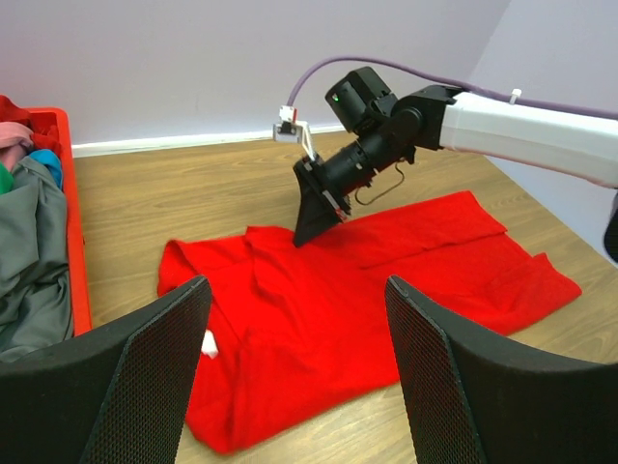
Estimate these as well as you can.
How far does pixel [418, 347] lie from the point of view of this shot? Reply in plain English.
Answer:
In camera coordinates, pixel [418, 347] has a depth of 107 mm.
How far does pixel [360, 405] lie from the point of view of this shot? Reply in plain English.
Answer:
In camera coordinates, pixel [360, 405] has a depth of 424 mm.
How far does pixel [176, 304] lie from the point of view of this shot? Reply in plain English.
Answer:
In camera coordinates, pixel [176, 304] has a depth of 115 mm.
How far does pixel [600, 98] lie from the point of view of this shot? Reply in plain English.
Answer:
In camera coordinates, pixel [600, 98] has a depth of 706 mm.
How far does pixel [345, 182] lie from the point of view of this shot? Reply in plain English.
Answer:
In camera coordinates, pixel [345, 182] has a depth of 501 mm.
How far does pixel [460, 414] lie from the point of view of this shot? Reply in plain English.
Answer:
In camera coordinates, pixel [460, 414] has a depth of 77 mm.
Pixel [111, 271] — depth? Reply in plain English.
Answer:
The camera depth at pixel [111, 271] is 472 mm.
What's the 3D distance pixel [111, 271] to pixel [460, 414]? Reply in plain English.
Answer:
Pixel [460, 414] lies at a distance from pixel [111, 271] of about 485 mm.
